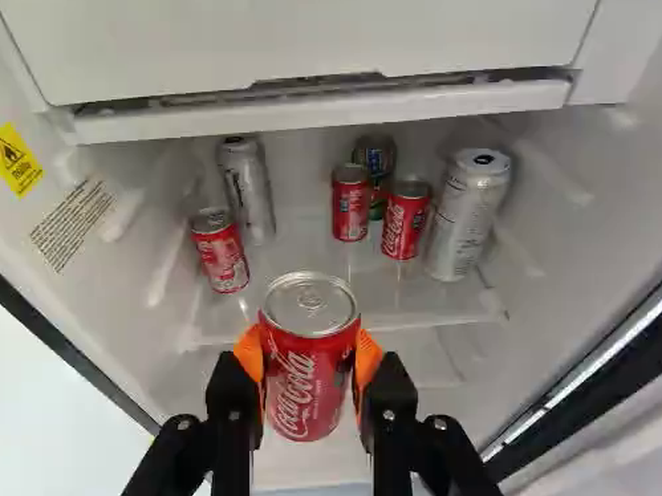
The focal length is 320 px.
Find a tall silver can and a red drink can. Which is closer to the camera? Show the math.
Tall silver can: at (478, 175), depth ≈ 31.9 cm
Red drink can: at (219, 246), depth ≈ 37.0 cm
Depths: 31.9 < 37.0
Closer to the camera: tall silver can
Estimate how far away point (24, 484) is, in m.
0.606
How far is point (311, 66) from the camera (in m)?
0.189
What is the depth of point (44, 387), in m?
0.752
